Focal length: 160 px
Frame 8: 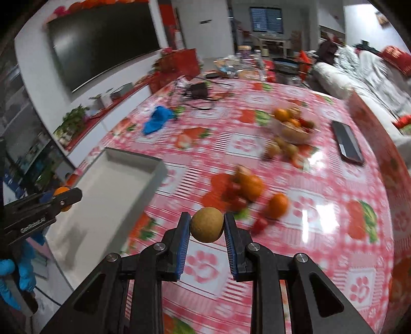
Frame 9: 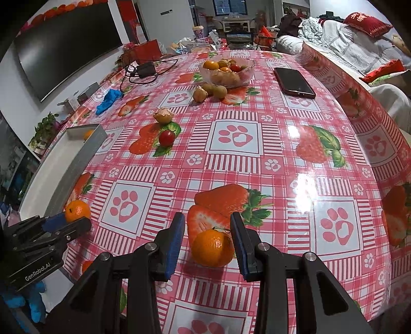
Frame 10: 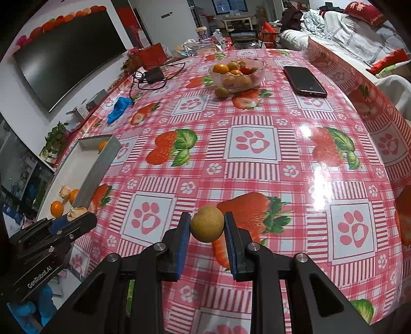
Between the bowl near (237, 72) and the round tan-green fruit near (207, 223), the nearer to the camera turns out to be the round tan-green fruit.
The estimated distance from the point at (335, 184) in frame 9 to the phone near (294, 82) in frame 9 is 0.259 m.
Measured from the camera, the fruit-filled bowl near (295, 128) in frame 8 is 0.266 m away.
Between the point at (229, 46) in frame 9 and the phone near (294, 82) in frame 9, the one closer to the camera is the phone near (294, 82) in frame 9.
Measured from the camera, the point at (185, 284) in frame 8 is 0.167 m away.
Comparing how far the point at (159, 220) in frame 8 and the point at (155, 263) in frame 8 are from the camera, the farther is the point at (159, 220) in frame 8.
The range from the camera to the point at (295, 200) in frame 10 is 0.151 m.
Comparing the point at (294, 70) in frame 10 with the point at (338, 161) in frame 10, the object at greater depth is the point at (294, 70) in frame 10.
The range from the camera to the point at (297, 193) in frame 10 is 0.154 m.
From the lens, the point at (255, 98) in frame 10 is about 0.267 m away.
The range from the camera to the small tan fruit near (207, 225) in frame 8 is 0.101 m.
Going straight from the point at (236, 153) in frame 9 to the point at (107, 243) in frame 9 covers 0.194 m.
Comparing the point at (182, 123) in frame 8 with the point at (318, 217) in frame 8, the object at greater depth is the point at (182, 123) in frame 8.
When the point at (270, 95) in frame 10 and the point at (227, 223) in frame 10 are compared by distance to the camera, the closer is the point at (227, 223) in frame 10.
